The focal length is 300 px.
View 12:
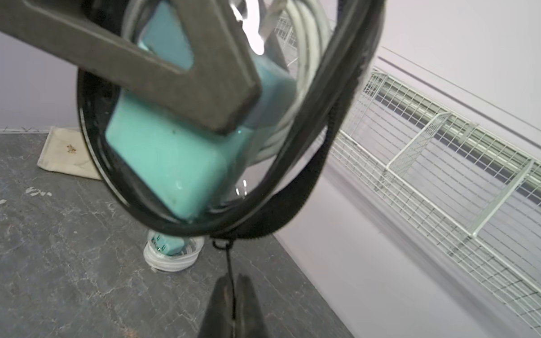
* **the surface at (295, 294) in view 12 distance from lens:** 62 centimeters
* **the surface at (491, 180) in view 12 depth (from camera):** 48 centimeters
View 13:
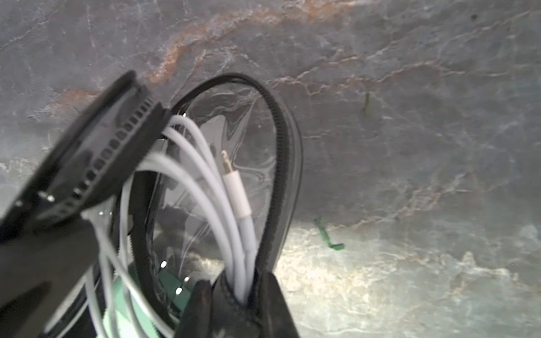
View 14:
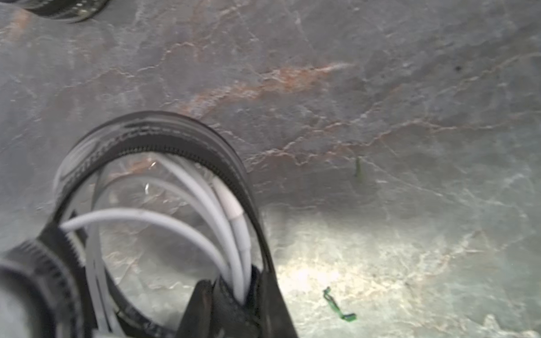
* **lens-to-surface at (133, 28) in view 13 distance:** 15 centimeters
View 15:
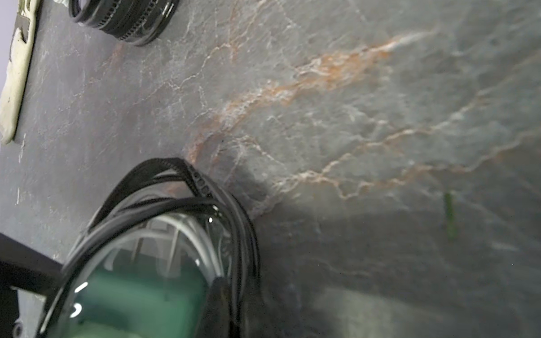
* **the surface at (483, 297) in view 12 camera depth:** 51 centimeters
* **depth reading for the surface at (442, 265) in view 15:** 8 centimeters
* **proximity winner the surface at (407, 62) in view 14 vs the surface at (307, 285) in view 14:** The surface at (407, 62) in view 14
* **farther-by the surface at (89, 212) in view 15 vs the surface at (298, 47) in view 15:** 10 centimeters
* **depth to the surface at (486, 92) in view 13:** 14 centimeters
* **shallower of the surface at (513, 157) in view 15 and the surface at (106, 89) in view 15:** The surface at (513, 157) in view 15
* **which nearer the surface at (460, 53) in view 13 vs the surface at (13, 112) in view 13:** The surface at (460, 53) in view 13
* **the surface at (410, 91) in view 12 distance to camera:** 53 centimeters
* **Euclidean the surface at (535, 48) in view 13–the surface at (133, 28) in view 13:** 18 centimeters
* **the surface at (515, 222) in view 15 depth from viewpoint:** 7 centimeters
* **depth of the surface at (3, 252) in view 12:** 38 centimeters
